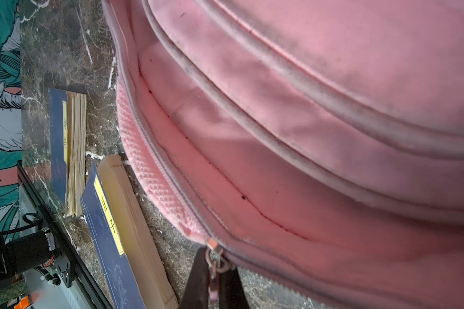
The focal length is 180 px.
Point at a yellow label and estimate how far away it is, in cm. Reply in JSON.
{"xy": [104, 203], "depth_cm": 22.4}
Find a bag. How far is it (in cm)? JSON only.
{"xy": [350, 73], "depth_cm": 7.1}
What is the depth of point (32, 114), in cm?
43.0
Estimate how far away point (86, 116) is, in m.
0.280
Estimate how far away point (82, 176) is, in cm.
29.6
